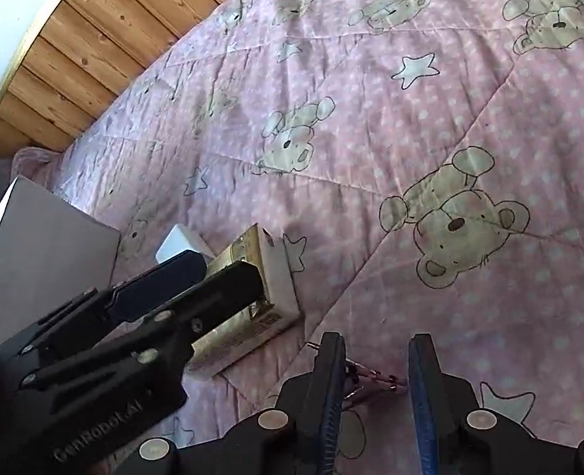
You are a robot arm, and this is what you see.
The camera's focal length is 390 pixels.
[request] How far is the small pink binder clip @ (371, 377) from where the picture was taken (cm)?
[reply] 13.2 centimeters
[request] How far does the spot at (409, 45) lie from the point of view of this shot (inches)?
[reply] 8.4 inches
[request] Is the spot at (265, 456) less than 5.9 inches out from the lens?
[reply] Yes
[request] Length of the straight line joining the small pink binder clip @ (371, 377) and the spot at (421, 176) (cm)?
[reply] 9.2 centimeters
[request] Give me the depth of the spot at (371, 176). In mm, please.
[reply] 189 millimeters
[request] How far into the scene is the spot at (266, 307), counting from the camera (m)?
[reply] 0.172 meters
